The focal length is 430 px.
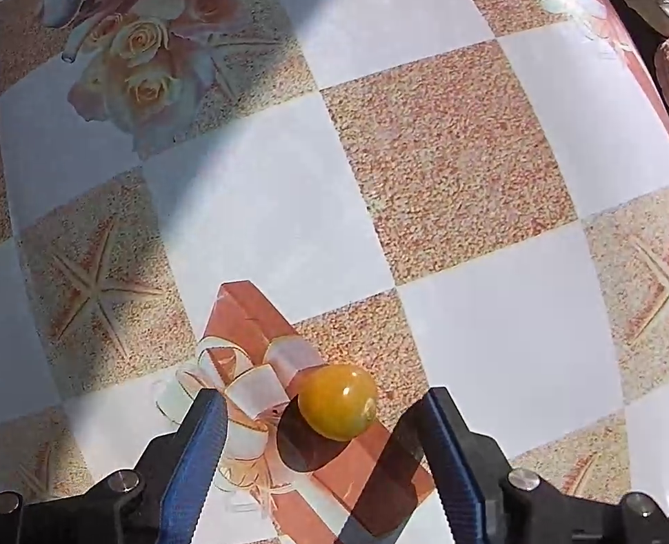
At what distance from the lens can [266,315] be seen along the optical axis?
0.124 m

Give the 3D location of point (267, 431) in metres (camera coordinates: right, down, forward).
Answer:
(-0.021, 0.049, 0.123)

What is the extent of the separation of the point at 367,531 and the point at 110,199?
140mm

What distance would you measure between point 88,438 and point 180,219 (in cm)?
8.5

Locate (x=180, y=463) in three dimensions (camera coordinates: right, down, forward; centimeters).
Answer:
(-3.3, 4.1, 8.0)

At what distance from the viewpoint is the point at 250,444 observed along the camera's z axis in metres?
0.123

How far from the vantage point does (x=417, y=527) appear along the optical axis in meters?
0.119

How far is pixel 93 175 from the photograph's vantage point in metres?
0.127

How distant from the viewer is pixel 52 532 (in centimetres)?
5.8

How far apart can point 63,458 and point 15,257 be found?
78 millimetres

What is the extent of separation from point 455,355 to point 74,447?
138mm

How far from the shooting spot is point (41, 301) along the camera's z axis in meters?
0.127

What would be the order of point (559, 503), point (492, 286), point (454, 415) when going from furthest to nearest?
point (492, 286) → point (454, 415) → point (559, 503)

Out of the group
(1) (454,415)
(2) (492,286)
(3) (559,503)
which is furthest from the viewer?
(2) (492,286)

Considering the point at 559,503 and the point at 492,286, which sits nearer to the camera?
the point at 559,503

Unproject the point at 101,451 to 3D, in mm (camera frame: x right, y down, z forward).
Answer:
(-83, 63, 125)

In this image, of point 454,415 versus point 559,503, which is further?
point 454,415

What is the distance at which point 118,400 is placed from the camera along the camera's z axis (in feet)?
0.410

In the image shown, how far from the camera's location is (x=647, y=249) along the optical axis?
0.116 metres

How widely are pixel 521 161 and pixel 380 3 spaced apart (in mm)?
72

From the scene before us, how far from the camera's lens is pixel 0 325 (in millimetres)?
127

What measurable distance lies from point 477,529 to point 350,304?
0.074m
